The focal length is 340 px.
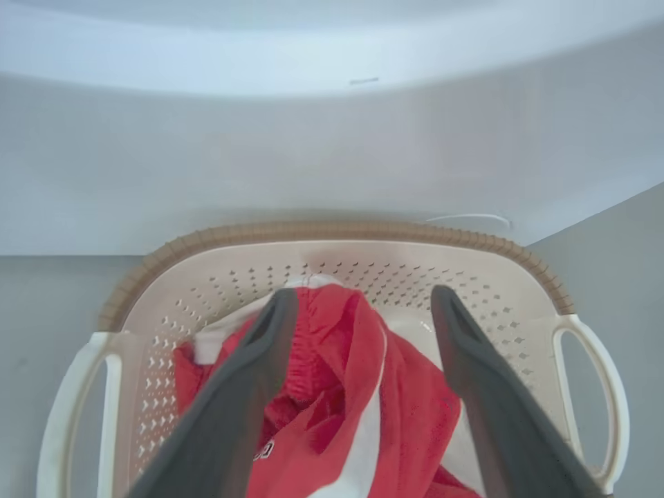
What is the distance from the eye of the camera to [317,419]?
153mm

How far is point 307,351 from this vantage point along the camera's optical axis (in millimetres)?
173

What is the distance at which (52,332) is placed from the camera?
0.285 m

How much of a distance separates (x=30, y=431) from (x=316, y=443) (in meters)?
0.267

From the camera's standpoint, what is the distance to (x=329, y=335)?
17.4cm

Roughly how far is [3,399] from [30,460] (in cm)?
5.2

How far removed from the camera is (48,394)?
0.274m

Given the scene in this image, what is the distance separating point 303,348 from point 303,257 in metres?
0.069

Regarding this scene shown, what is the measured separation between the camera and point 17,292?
28.5cm

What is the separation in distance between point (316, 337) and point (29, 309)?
0.265 metres

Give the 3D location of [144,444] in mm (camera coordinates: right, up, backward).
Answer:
(-118, -123, -211)

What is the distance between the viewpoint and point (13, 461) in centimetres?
25.7

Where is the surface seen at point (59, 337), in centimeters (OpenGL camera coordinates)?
(-22.4, -7.3, -28.5)

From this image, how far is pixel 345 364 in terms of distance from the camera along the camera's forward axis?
0.530 ft

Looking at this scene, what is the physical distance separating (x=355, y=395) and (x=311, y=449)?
1.14 inches

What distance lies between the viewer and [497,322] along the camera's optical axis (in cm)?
25.8

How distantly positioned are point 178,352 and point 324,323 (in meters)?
0.121

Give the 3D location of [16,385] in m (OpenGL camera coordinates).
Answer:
(-0.251, -0.109, -0.271)

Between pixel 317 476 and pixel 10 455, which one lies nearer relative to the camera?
pixel 317 476
